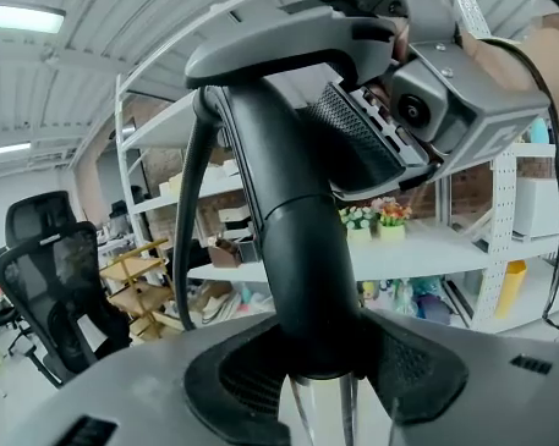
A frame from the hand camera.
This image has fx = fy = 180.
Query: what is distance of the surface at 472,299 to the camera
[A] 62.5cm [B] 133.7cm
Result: A
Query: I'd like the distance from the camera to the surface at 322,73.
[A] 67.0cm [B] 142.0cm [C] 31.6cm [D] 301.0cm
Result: A
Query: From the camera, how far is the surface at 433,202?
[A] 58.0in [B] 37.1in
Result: B
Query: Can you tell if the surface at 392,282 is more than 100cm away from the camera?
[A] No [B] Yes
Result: A
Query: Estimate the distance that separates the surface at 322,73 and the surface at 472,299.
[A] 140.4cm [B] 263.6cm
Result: A
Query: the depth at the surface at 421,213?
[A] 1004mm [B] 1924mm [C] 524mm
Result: A
